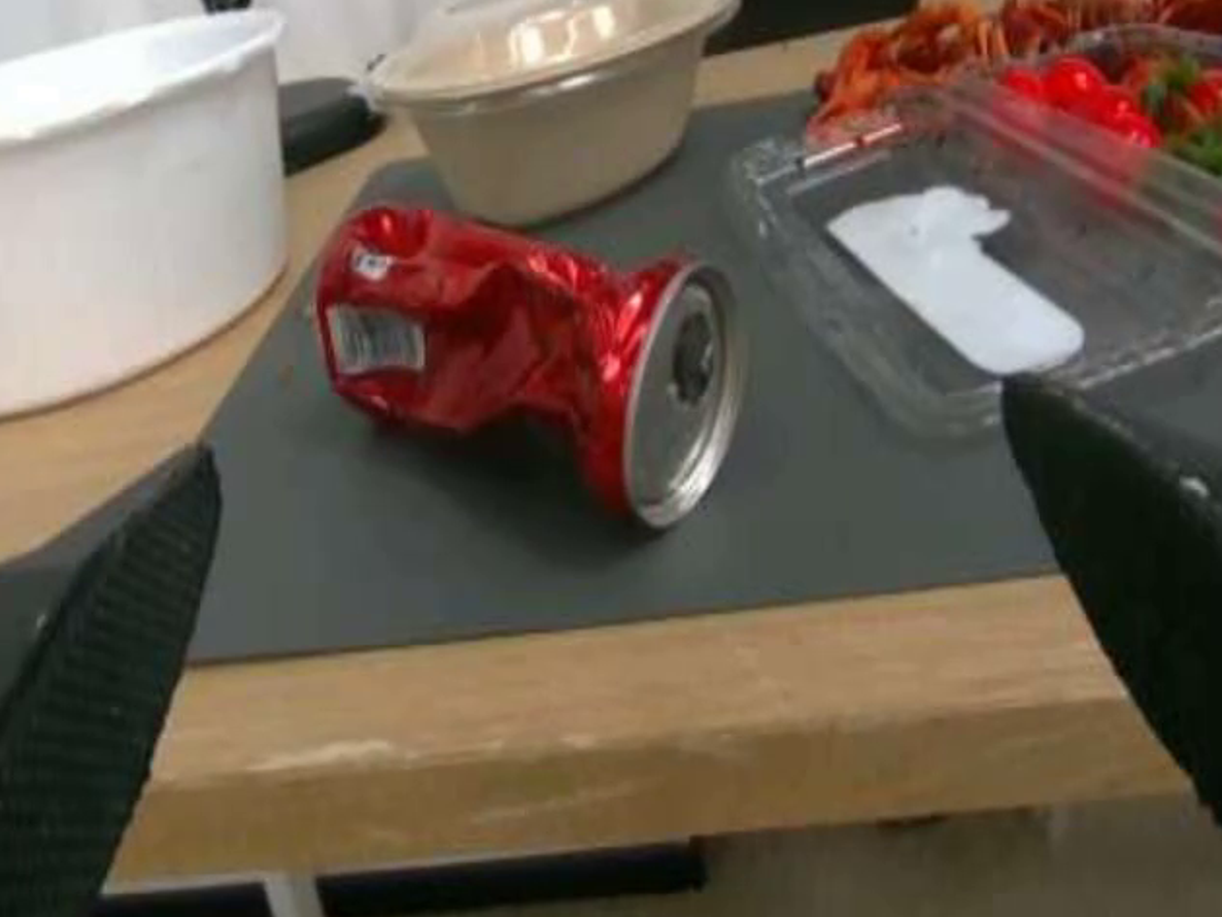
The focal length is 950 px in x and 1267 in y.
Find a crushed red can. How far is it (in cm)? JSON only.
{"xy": [459, 323], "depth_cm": 26.8}
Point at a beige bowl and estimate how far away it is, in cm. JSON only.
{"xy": [548, 90], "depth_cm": 39.3}
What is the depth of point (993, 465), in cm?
23.6
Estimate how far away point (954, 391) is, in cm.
26.6
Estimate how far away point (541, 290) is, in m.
0.25
